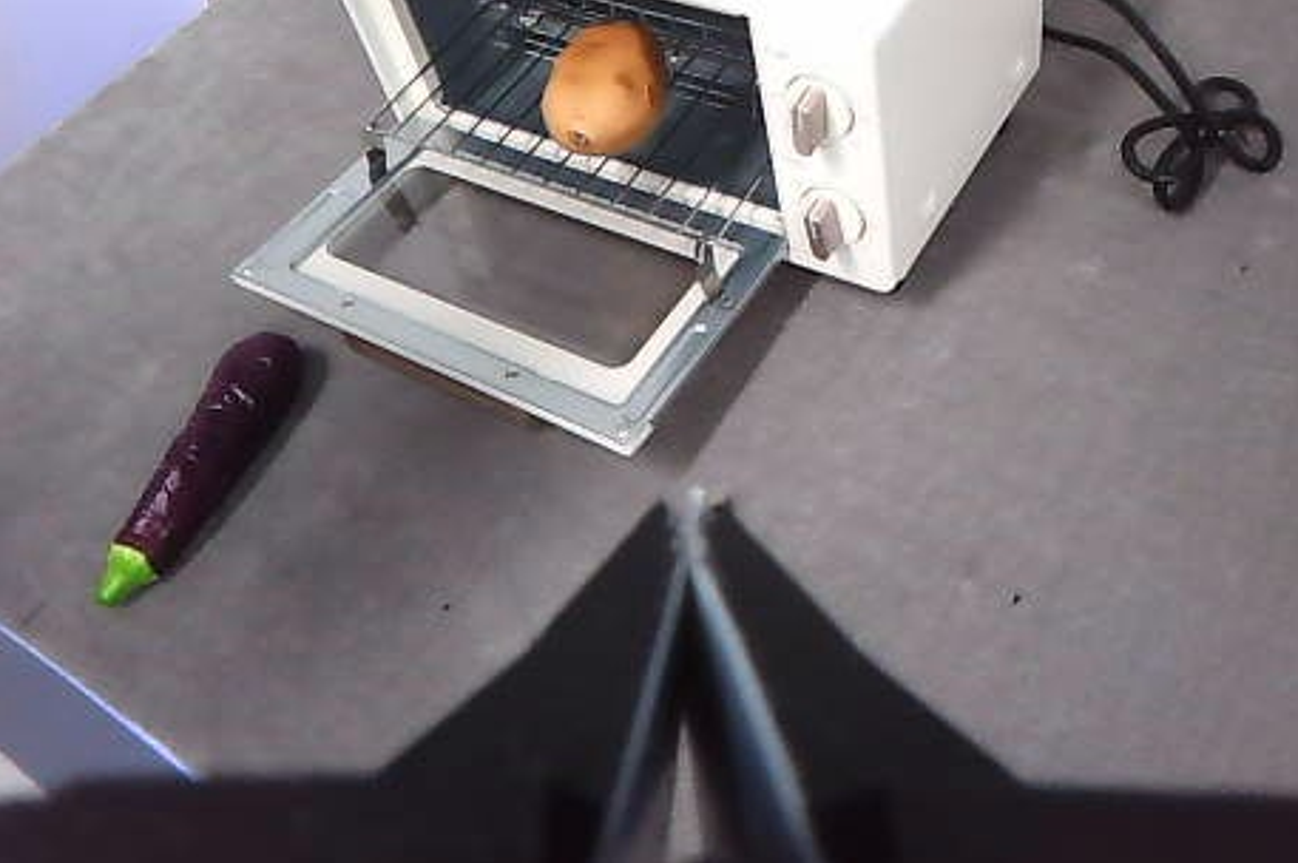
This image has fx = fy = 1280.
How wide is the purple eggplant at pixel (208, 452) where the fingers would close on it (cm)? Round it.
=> 4 cm
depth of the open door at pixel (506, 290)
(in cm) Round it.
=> 78 cm
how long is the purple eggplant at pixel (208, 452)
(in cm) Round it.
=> 16 cm
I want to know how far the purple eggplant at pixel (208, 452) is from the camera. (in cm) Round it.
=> 69 cm
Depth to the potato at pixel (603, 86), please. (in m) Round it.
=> 0.68 m
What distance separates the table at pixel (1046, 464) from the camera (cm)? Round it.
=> 64 cm
